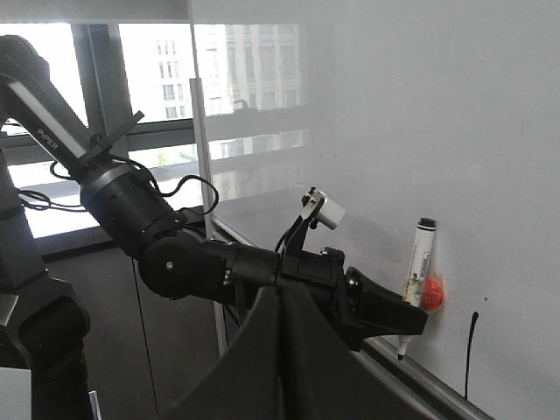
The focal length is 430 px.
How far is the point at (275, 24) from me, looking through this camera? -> Roughly 58.5 cm from the viewpoint.
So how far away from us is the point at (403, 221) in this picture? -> Approximately 42.0 cm.
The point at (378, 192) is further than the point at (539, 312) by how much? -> I'd say 13.8 cm.
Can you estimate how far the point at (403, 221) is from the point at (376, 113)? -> Straight line: 11.1 cm.
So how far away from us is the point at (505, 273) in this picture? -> The camera is 32.8 cm from the point at (505, 273).
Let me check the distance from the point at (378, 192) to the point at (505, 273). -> About 15.2 cm.
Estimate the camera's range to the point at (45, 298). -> Approximately 46.7 cm.
